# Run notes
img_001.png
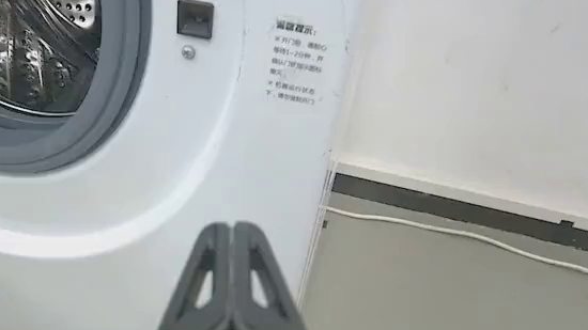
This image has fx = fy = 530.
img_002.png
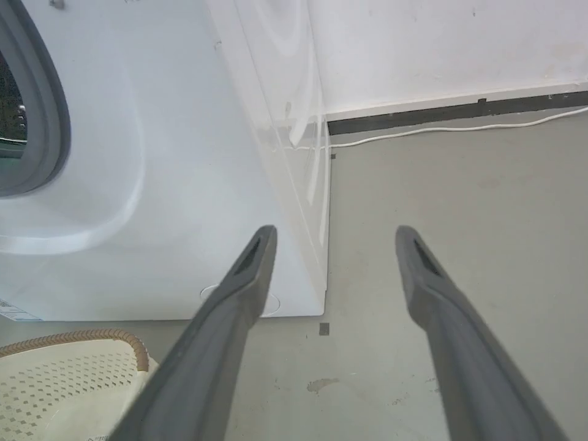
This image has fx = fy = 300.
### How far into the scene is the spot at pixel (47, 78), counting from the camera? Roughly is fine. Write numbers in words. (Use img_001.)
fifty centimetres

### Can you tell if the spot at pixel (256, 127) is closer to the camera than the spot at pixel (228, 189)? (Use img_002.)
yes

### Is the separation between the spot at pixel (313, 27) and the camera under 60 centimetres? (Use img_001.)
yes

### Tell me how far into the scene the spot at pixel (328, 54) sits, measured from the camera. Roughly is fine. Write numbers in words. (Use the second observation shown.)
sixty-seven centimetres

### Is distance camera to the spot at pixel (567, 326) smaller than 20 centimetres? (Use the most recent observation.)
no

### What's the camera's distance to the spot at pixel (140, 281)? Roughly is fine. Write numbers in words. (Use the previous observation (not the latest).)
forty-three centimetres

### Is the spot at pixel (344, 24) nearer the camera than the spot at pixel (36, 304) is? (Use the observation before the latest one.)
yes

